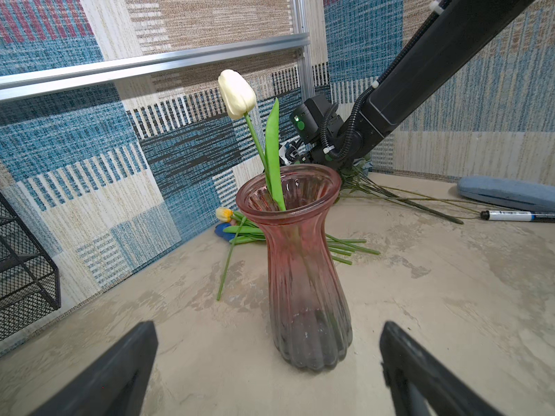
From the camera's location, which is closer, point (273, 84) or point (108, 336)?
point (108, 336)

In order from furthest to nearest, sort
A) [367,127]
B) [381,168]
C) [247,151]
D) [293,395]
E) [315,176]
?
1. [381,168]
2. [247,151]
3. [367,127]
4. [293,395]
5. [315,176]

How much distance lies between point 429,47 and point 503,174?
1.520 feet

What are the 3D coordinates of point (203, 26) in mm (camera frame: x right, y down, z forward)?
(-178, -407, 538)

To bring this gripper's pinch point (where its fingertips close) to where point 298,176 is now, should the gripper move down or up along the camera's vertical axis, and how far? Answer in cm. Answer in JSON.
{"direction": "up", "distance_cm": 8.1}

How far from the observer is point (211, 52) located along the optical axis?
20.41 inches

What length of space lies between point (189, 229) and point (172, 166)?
167 millimetres

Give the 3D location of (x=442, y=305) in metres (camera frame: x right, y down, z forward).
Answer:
(0.223, 0.123, 0.332)

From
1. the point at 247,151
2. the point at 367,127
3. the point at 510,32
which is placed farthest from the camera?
the point at 247,151

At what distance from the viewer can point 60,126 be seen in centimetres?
41.1

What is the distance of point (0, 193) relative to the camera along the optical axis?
349 millimetres

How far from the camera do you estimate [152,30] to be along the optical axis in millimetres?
470

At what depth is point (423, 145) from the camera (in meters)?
0.65

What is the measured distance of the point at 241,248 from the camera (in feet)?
1.73

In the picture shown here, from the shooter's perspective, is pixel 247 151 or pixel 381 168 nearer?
pixel 247 151

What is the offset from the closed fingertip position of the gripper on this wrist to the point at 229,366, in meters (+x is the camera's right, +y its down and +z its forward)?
(-0.059, 0.150, 0.218)

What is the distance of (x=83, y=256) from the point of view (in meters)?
0.48

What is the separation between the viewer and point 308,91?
808 mm

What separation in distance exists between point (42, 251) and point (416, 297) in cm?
63.3

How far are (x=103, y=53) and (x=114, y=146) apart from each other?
0.541 feet

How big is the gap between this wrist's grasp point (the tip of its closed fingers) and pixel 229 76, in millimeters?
211

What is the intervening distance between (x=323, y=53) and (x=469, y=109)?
422 millimetres

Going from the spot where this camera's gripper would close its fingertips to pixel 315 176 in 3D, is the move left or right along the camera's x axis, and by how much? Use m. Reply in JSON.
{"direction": "right", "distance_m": 0.045}

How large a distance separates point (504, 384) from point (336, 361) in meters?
0.16

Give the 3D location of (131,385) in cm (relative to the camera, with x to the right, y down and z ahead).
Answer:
(-5.0, 5.6, 7.8)

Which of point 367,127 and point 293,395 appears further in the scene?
point 367,127

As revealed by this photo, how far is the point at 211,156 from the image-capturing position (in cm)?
63.6
